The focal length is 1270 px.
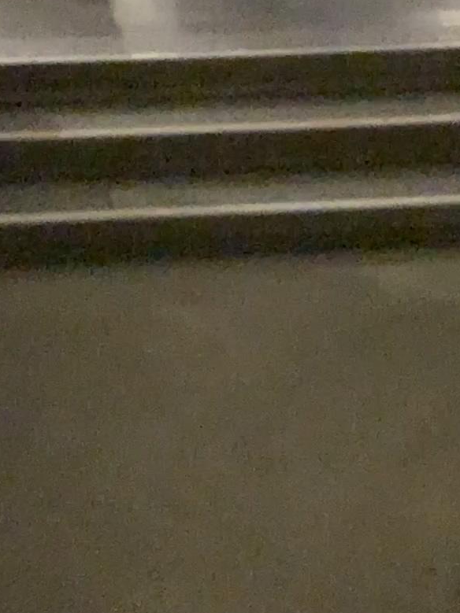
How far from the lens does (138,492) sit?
260 centimetres

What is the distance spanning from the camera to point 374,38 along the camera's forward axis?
13.9ft

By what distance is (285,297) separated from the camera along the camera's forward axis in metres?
3.39

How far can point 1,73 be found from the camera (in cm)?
396

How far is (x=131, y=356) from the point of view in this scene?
10.2ft

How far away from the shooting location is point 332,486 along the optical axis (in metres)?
2.61

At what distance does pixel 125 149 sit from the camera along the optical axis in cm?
384

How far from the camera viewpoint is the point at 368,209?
3.61 m
